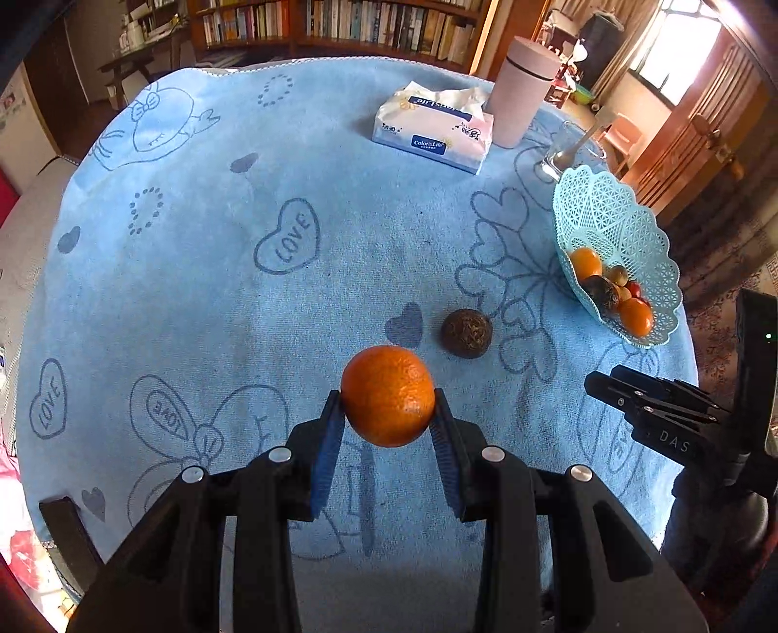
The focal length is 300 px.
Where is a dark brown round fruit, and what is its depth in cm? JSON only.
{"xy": [466, 332], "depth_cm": 21.8}
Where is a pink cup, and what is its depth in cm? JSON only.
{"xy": [520, 90], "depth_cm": 24.9}
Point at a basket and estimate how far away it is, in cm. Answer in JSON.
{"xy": [627, 228], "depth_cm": 28.3}
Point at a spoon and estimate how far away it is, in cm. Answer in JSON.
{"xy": [566, 153], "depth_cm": 30.1}
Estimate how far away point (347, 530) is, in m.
0.173
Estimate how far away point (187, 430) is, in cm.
18.2
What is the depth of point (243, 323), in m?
0.217
